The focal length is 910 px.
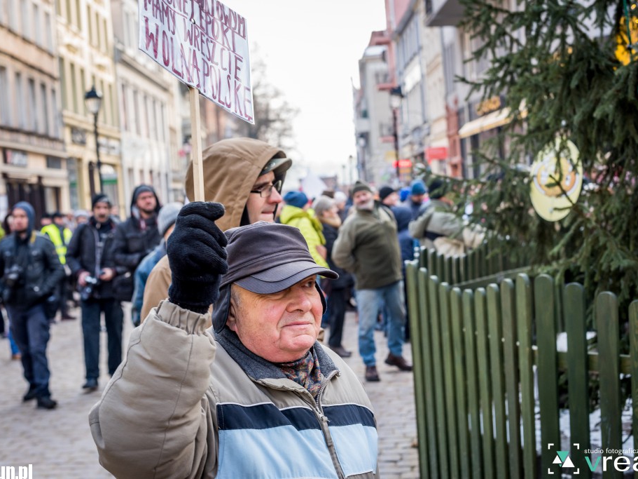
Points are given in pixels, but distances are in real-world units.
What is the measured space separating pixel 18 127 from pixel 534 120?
28745 millimetres

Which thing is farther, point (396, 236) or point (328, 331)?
point (328, 331)

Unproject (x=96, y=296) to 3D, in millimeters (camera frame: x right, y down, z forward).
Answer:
(-2277, 580, 9266)

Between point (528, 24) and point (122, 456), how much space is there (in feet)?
12.6

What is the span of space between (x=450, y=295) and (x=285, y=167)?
4.76 feet

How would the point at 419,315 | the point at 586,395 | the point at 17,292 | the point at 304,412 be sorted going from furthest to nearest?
1. the point at 17,292
2. the point at 419,315
3. the point at 586,395
4. the point at 304,412

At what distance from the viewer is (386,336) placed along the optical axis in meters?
12.1

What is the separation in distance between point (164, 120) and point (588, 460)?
191 feet

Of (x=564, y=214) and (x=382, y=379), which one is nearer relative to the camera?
(x=564, y=214)

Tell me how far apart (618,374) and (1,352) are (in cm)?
1040

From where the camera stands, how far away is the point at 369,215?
32.5 ft

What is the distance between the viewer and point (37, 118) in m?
34.5

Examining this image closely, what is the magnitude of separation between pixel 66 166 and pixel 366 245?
2980 cm

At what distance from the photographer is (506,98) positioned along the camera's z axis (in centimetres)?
574

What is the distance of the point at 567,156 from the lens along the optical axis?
5.16 m

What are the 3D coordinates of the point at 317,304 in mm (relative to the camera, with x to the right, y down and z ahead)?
(-4, 186, 2594)

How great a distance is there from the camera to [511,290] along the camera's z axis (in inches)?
169

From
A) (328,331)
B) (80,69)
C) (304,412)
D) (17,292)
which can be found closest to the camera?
(304,412)

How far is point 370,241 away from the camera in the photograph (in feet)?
31.7

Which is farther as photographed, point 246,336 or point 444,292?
point 444,292

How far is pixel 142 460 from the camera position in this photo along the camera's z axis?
2.13 metres

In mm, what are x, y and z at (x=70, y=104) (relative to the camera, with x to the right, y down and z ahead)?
(-10765, -5852, 39234)

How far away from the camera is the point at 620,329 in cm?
552
